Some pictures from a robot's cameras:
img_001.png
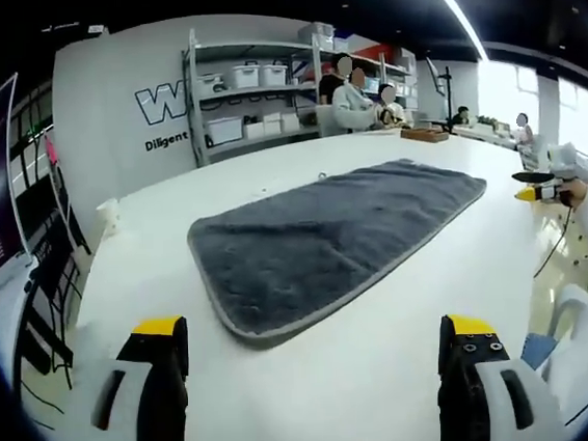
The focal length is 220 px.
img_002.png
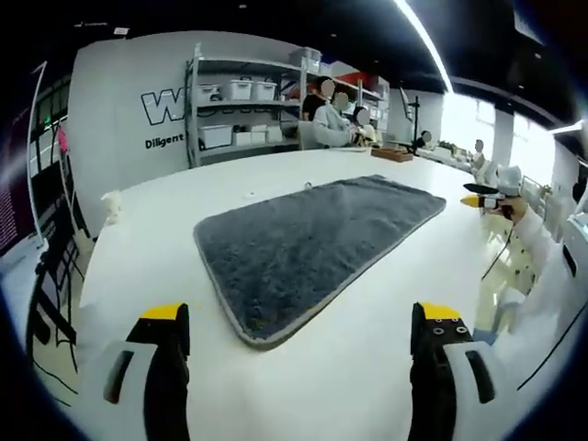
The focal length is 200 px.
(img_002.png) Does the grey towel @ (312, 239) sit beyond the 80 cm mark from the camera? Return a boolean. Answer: false
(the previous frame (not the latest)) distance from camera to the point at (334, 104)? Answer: 148.0 cm
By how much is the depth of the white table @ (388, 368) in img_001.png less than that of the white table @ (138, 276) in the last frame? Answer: 9.1 cm
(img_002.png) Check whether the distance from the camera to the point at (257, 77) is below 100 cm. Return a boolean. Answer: false
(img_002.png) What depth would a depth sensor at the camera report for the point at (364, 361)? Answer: 15.0 cm
